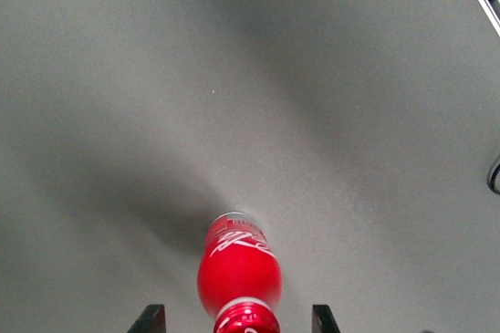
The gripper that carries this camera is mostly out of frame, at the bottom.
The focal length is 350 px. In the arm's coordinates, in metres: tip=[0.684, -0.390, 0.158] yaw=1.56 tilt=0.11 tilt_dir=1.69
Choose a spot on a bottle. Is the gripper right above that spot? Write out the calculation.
Bottle: at (238, 276)
Spot straight below the gripper: (233, 318)
Gap right in the picture ≈ 0.004 m
Gap up in the picture ≈ 0.011 m
Picture right, in the arm's axes = (cos(yaw), sin(yaw)) = (cos(1.56), sin(1.56)) = (0.011, 1.000)
Picture up, in the arm's axes = (-sin(yaw), cos(yaw)) = (-1.000, 0.011)
Move = gap right * picture right + gap up * picture up = 0.004 * (0.011, 1.000) + 0.011 * (-1.000, 0.011) = (-0.011, 0.004) m
Goal = tip + move = (0.684, -0.390) + (-0.011, 0.004) = (0.673, -0.386) m
Length of the move = sqrt((-0.011)^2 + 0.004^2) = 0.012 m
Lined up (within 0.02 m)? 0.012 < 0.02, so yes
